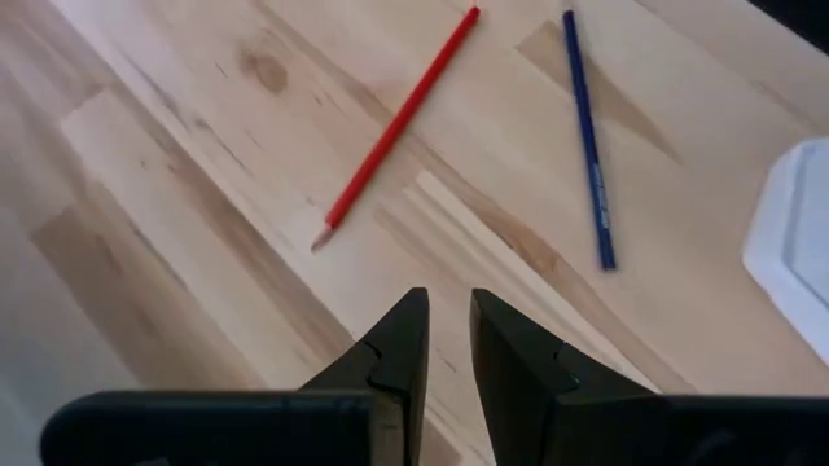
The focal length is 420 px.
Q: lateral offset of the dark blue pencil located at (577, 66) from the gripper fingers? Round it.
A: Right by 8 centimeters
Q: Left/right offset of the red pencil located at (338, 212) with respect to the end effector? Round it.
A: Left by 5 centimeters
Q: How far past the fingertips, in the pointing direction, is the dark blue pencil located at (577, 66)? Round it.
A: 17 centimeters
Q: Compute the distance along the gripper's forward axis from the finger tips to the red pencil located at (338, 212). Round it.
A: 11 centimeters
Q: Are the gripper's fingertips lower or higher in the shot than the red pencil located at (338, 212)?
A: Lower
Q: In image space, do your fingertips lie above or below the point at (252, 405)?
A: Above
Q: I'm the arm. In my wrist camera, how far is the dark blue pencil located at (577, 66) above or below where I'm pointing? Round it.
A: Up by 7 centimeters
